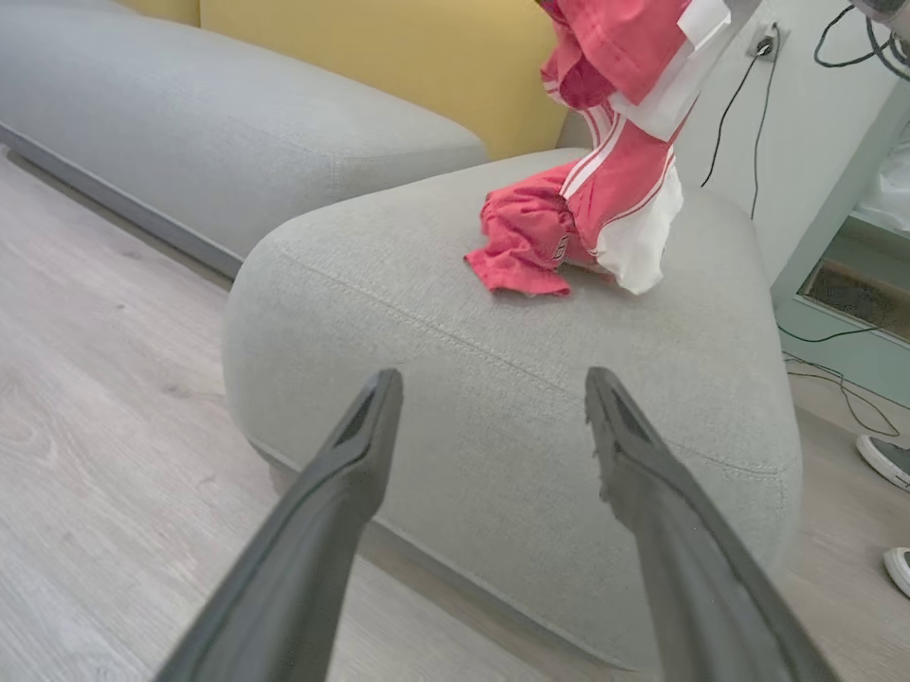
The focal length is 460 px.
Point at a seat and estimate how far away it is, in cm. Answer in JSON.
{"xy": [470, 360], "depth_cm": 36.3}
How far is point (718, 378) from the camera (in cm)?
38.2
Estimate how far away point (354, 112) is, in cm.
84.2
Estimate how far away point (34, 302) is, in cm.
71.2
